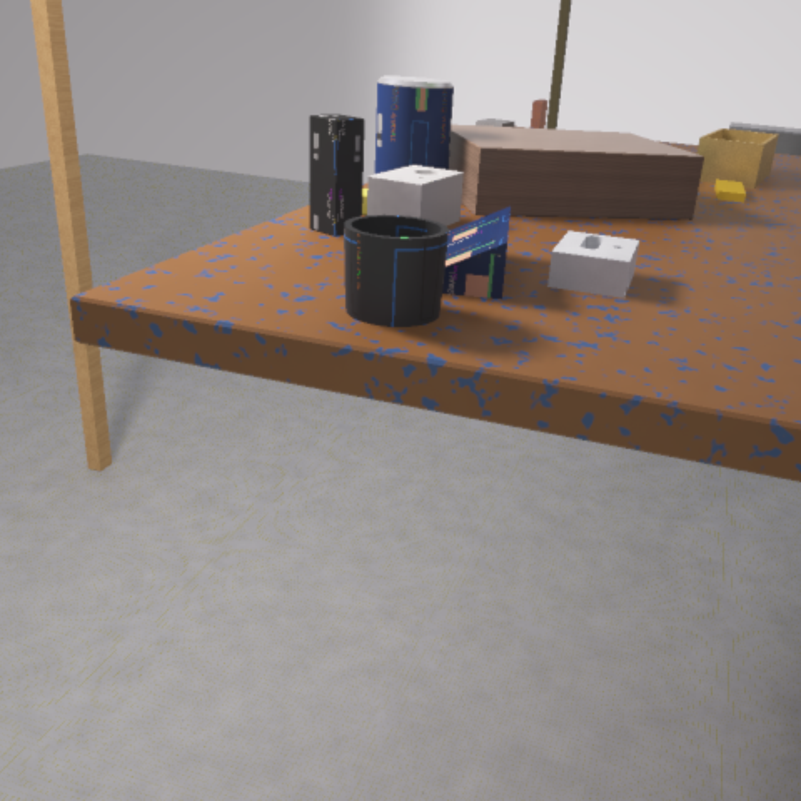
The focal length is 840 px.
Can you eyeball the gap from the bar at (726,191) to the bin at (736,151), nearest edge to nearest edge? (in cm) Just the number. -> 2.7
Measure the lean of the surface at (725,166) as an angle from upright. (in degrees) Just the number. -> 0
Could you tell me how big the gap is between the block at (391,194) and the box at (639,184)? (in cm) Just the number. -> 3.0
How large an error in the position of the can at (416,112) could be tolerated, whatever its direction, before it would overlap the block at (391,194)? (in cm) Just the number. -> 5.2
